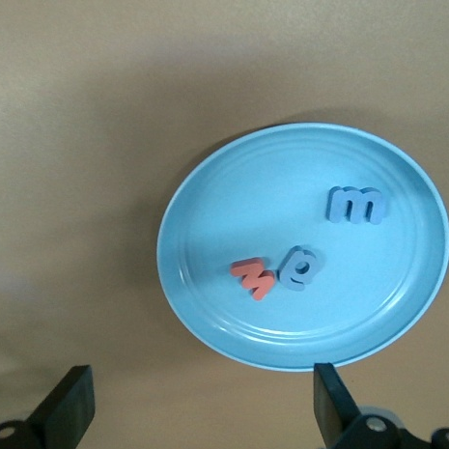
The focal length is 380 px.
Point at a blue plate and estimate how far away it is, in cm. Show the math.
Position in the image: (207, 232)
Edge pixels: (158, 271), (448, 222)
Apparent span = sqrt((448 - 158)**2 + (271 - 222)**2) = 294 px
Physical span ~ 19.4 cm
Distance = focal length * physical span / apparent span = 380 * 19.4 / 294 = 25.1 cm
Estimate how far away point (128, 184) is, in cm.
26.5
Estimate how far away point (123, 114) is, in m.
0.242
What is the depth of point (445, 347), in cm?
31.3
